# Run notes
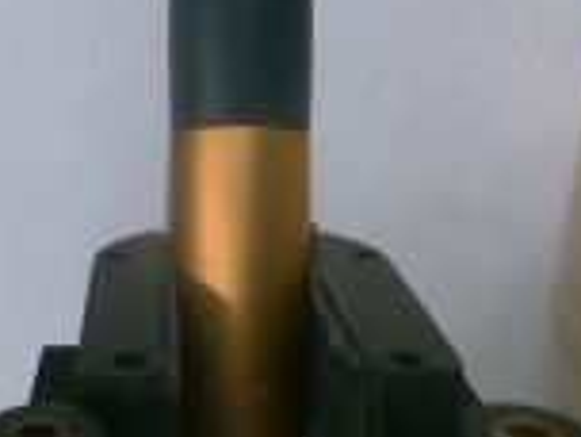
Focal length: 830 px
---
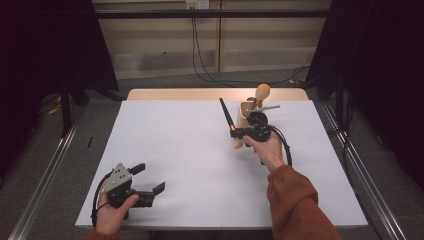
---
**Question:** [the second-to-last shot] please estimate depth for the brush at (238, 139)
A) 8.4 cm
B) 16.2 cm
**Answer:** A

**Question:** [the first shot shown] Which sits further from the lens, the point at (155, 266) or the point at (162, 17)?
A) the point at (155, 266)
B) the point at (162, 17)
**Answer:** B

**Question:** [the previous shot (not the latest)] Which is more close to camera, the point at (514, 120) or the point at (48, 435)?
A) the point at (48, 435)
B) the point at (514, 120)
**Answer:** A

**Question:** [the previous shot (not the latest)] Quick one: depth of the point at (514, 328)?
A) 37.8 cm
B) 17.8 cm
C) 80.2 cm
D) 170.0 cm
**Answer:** B

